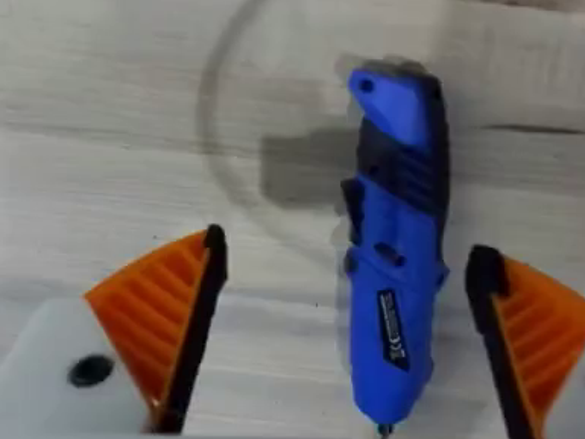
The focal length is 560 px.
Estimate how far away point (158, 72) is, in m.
0.29
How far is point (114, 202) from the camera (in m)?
0.32
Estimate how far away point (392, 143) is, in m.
0.26
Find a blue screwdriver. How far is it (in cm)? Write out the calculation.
Location: (397, 190)
Edges: (347, 255), (441, 255)
Size in the image = 441 - 347 = 94 px
Physical size ≈ 4.8 cm
Depth = focal length * physical size / size in the image = 560 * 4.8 / 94 = 28.6 cm
